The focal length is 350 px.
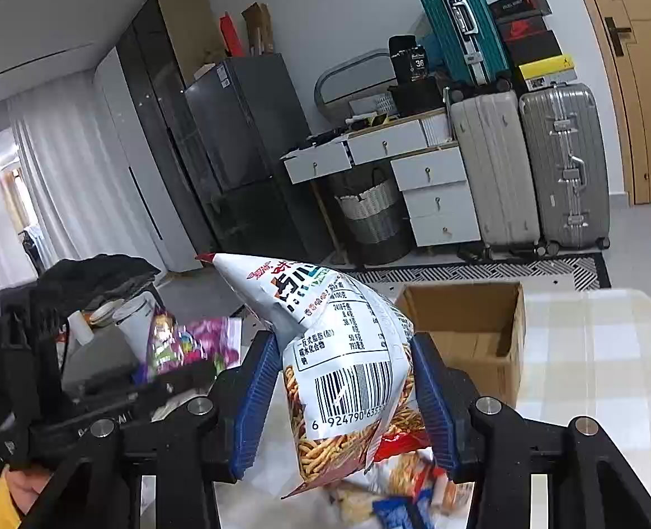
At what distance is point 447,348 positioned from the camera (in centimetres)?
57.3

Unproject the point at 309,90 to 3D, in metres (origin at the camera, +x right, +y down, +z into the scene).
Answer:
(-0.137, -1.315, 2.376)

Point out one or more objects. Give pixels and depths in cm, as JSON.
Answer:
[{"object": "open cardboard box", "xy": [467, 334], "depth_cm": 58.3}]

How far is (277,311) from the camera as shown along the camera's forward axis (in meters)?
0.11

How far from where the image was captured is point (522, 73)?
125.8 centimetres

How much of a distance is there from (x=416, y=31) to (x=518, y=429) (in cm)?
232.5

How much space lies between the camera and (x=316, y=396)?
3.99 inches

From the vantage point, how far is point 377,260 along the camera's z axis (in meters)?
2.21

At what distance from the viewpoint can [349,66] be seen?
2090 mm

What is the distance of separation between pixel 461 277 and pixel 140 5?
357.9cm

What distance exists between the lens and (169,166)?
2.95 m

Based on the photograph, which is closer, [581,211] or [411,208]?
[581,211]

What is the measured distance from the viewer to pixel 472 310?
1.823 ft

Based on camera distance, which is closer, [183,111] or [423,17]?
[423,17]

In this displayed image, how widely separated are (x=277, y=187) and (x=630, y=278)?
84.09 inches

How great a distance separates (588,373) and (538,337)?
12.7cm

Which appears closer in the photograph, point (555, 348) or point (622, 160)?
point (555, 348)

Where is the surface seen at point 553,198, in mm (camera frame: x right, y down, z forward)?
(1078, -309, 1353)
